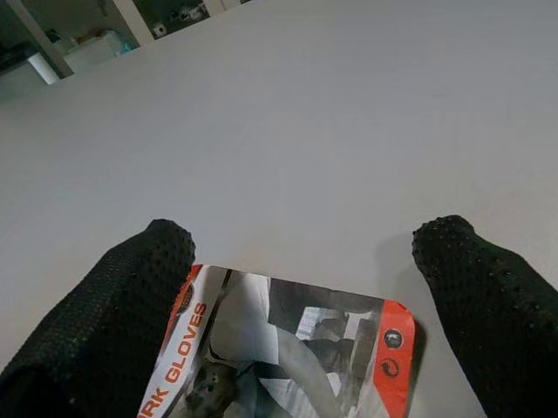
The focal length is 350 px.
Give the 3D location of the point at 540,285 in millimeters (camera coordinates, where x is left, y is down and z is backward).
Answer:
(-49, 15, -65)

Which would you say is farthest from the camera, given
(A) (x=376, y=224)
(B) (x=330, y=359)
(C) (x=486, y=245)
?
(A) (x=376, y=224)

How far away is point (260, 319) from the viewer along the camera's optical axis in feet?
0.371

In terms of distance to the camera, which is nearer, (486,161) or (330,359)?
(330,359)

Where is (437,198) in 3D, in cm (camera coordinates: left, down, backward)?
(-5.7, -0.3, -12.5)

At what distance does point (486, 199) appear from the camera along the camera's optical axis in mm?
117

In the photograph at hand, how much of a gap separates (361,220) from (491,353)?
0.066 meters

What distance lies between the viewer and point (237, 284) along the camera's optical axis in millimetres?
125

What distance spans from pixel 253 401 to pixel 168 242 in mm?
49

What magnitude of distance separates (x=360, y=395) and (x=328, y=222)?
0.063 metres

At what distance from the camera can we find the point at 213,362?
0.108 m

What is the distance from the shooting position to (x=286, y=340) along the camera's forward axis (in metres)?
0.106

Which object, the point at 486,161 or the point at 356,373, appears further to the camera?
the point at 486,161

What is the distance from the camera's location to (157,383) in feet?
0.356

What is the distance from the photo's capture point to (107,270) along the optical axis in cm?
7.0

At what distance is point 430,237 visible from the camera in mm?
97
